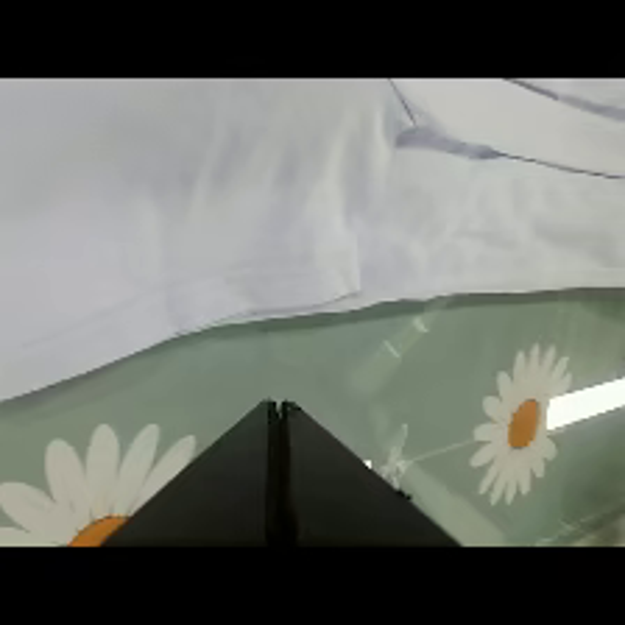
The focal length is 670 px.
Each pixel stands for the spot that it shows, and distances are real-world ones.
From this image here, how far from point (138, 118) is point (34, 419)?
120mm

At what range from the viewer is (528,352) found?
1.502 feet

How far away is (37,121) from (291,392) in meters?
0.169

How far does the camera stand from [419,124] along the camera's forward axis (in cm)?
34.4

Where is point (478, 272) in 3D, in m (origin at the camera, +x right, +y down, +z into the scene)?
(0.113, -0.031, 0.403)

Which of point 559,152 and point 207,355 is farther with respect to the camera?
point 559,152

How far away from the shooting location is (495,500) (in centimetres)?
47.3

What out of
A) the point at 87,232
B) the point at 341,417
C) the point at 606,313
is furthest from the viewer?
the point at 606,313

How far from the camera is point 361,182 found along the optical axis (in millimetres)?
329

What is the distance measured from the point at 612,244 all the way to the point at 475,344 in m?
0.162

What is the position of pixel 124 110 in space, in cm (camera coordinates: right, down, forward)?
(-6.2, -7.9, 24.8)

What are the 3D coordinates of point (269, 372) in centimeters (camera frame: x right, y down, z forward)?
(-1.0, 2.3, 31.9)

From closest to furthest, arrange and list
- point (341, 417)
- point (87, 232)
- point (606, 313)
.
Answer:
point (87, 232)
point (341, 417)
point (606, 313)

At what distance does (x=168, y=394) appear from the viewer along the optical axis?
0.287m

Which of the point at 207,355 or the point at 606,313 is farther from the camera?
the point at 606,313

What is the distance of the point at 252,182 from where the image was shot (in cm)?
29.0

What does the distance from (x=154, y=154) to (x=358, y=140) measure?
108 millimetres

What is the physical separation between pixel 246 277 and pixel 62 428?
0.100 m

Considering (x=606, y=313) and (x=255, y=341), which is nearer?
(x=255, y=341)

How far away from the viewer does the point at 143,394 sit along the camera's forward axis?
0.280 meters

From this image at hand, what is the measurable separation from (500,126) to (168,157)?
0.213 m

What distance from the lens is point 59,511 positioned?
26.7 centimetres

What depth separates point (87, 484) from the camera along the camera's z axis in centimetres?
27.2
